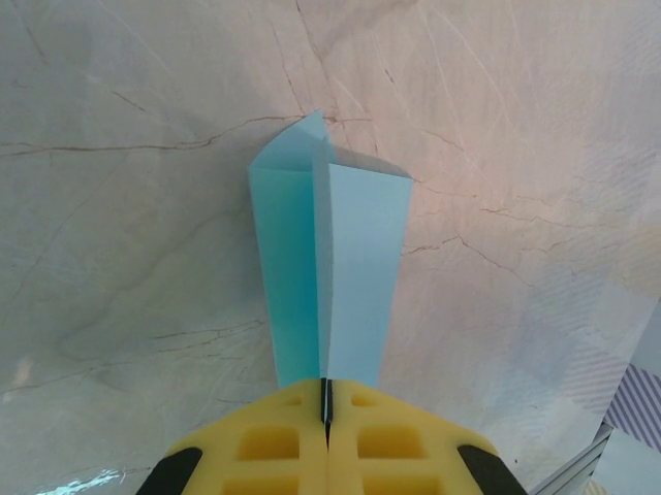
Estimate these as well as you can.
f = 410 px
The depth at the spot at <364, 289> is 13.8 centimetres.
From the viewpoint, the spot at <554, 460> is farther than the spot at <277, 306> by approximately 27.9 centimetres.
The estimated depth of the spot at <373, 417> from the camera is 7.1 centimetres.
The distance of the spot at <373, 417> from the spot at <277, 306> is about 5.7 centimetres.
